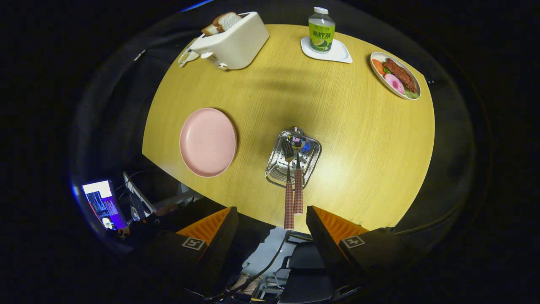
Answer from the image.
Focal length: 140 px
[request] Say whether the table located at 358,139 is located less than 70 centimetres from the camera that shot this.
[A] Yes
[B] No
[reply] [A] Yes
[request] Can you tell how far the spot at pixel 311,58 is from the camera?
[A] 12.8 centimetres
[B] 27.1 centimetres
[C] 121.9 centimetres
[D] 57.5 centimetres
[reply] [B] 27.1 centimetres
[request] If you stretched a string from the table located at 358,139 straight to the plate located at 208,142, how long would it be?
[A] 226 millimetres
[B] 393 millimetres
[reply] [B] 393 millimetres
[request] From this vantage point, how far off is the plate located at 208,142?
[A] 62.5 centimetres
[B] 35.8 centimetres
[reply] [B] 35.8 centimetres
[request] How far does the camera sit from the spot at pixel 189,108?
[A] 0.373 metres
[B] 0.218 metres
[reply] [A] 0.373 metres
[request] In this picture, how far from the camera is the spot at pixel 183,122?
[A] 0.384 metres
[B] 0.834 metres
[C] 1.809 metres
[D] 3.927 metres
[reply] [A] 0.384 metres
